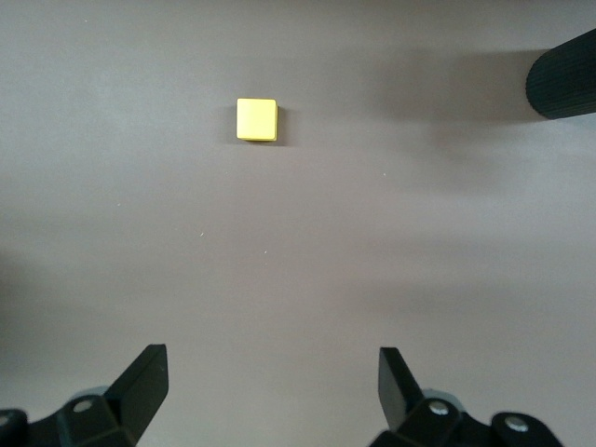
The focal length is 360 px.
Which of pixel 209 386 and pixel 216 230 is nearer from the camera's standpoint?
pixel 216 230

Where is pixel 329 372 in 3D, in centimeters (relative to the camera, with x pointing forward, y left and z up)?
(57.9, -4.6, -23.7)

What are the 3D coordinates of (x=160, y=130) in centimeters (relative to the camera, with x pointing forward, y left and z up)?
(51.3, 20.0, 13.5)

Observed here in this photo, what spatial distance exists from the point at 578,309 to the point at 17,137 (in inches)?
34.79

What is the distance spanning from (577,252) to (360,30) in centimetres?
46.1

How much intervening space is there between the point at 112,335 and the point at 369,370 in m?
0.415

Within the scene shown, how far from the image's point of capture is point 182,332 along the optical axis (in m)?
0.568

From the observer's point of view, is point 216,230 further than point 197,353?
No

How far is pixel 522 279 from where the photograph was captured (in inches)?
21.64

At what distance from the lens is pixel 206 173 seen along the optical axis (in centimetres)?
52.4

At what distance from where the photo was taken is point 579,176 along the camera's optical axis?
0.521 meters

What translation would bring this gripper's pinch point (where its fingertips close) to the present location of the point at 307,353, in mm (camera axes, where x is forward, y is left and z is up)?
(410, -23, -145)

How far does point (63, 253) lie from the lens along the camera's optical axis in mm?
546

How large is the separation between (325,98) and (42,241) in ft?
1.557

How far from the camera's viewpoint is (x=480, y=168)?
1.706ft

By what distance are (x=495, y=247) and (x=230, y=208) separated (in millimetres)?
402

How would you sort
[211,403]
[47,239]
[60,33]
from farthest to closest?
[211,403], [47,239], [60,33]

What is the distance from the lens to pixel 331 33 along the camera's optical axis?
19.22 inches

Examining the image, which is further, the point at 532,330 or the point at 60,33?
the point at 532,330

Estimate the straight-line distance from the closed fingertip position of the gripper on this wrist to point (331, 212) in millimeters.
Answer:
381

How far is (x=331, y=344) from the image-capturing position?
0.570 metres

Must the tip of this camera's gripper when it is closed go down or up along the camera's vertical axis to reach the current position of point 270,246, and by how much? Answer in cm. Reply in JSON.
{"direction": "up", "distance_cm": 2.8}

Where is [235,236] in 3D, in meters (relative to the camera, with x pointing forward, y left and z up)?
(0.540, 0.098, -0.017)

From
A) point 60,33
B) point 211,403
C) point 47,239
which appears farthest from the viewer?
point 211,403

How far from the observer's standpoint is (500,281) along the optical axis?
55.0 cm

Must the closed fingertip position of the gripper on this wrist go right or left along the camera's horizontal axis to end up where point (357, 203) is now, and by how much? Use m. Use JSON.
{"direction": "right", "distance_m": 0.094}

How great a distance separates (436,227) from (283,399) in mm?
367
